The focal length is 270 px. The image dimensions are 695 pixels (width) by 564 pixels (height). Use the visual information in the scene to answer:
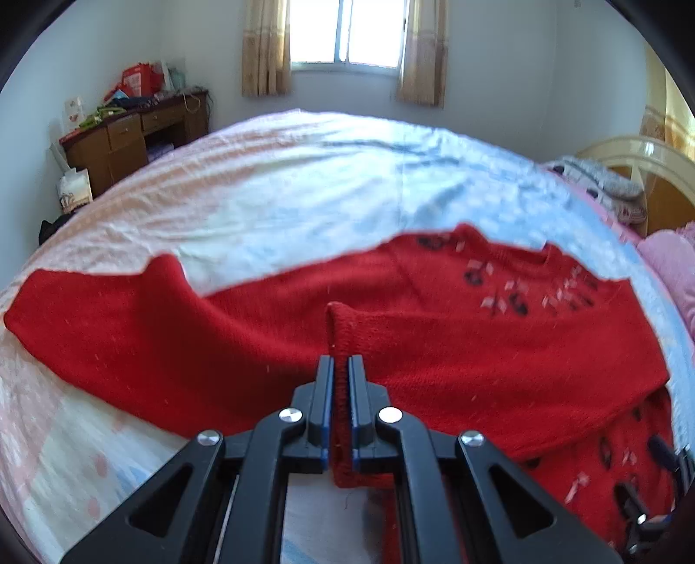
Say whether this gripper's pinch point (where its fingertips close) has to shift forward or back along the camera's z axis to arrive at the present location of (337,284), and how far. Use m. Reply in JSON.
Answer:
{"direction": "forward", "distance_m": 0.064}

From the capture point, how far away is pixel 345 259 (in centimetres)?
22.6

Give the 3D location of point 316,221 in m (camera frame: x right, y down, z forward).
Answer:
(-0.025, -0.081, 0.276)

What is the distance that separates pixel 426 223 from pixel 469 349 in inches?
7.04

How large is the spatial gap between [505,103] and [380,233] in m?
2.105

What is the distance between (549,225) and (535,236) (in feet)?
0.306

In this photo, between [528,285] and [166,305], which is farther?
[528,285]

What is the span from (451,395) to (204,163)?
0.481m

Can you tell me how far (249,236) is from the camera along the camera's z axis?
249 mm

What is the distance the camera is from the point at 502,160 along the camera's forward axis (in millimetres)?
718

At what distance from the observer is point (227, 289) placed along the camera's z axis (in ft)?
0.626

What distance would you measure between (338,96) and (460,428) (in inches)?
83.59

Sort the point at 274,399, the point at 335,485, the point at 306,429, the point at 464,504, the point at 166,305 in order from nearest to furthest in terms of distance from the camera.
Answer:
the point at 464,504
the point at 306,429
the point at 335,485
the point at 274,399
the point at 166,305

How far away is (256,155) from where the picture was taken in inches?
17.03

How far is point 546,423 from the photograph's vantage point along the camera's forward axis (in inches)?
4.50

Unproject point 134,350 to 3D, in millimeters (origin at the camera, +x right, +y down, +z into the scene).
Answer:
(-135, 36, 134)

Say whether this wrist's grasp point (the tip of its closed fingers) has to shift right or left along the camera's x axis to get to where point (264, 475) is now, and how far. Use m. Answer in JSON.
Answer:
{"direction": "left", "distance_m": 0.017}

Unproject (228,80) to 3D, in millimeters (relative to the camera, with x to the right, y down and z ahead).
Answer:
(-891, -1731, 1458)

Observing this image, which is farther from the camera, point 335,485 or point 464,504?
point 335,485

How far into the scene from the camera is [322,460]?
0.206 ft

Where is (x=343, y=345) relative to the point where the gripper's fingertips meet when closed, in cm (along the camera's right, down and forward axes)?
(0.2, -0.8, 1.2)

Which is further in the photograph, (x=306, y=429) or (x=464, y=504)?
(x=306, y=429)

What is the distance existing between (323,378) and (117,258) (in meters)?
0.261

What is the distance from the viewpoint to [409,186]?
367 millimetres

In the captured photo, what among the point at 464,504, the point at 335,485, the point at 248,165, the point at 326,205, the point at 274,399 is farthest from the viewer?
the point at 248,165

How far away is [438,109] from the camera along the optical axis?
1486 mm

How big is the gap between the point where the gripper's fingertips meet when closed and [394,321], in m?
0.050
